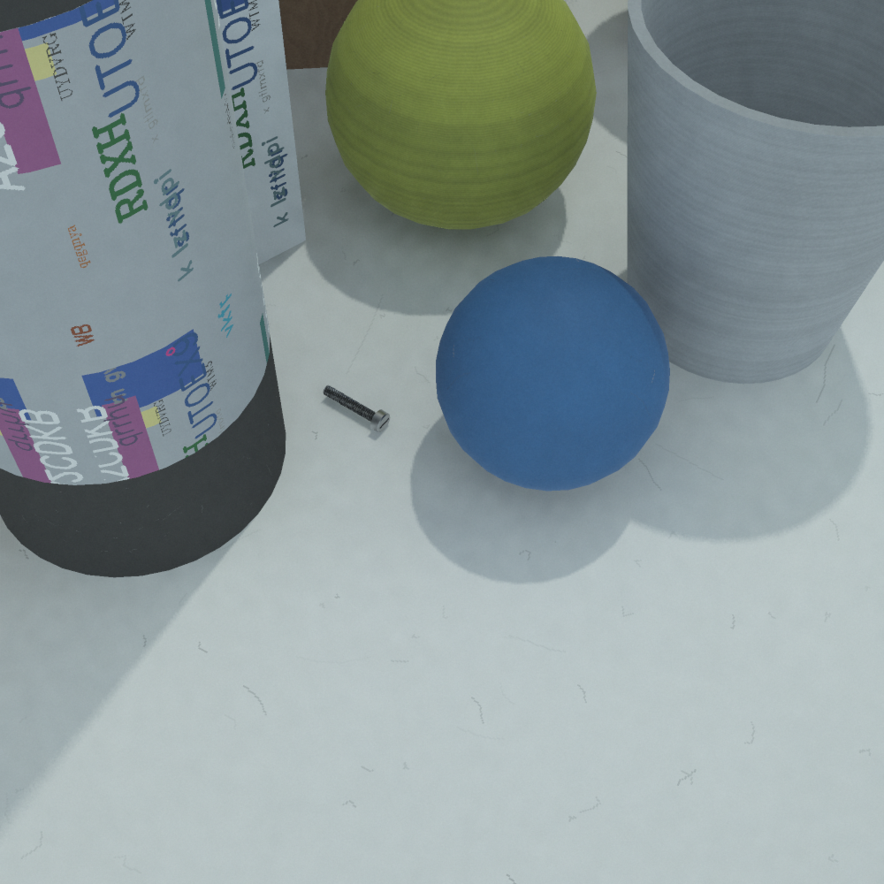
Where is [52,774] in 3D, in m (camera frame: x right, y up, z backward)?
(-0.085, -0.072, -0.258)

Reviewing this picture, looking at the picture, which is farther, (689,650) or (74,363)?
(689,650)

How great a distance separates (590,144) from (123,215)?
0.21m

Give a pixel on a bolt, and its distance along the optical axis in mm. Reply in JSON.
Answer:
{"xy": [359, 408], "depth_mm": 314}

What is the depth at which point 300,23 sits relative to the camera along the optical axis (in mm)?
391

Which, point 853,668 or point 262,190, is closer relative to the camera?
point 853,668

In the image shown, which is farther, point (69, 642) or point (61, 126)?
point (69, 642)

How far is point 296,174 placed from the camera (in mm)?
334

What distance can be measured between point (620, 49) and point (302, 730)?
0.27 meters

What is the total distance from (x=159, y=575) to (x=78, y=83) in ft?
0.46

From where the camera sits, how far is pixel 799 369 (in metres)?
0.33

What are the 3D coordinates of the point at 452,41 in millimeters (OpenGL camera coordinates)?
(3, 103, -304)

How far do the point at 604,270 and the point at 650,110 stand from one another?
3.7cm

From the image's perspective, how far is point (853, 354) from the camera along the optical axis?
33.2cm

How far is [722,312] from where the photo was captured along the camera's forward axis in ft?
0.98

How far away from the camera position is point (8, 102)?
0.581 feet

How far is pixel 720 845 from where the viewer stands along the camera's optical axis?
0.823 ft

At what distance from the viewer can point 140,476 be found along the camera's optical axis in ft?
0.84
